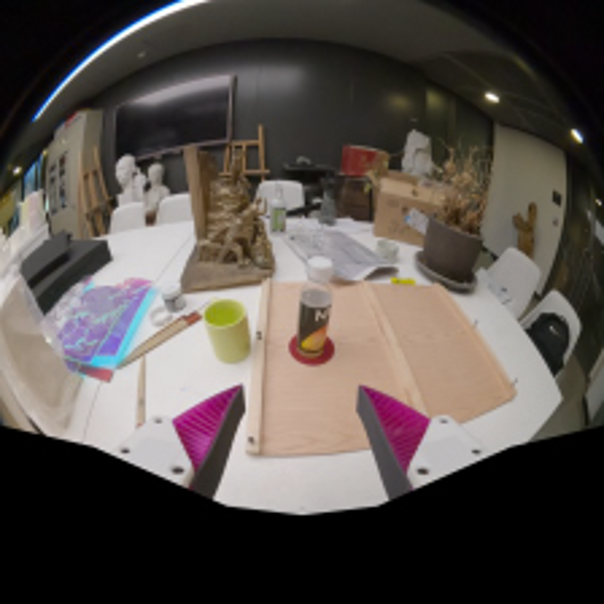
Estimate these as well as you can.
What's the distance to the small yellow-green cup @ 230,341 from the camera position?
15 inches
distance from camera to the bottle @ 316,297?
15 inches
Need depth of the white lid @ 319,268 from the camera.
14 inches
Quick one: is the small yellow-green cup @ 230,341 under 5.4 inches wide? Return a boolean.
true
